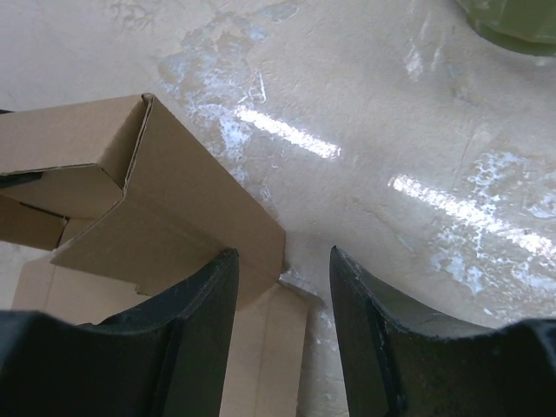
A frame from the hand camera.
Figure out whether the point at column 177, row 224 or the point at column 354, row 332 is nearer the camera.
The point at column 354, row 332
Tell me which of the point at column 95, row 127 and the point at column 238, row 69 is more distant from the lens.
The point at column 238, row 69
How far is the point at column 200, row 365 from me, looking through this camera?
8.6 cm
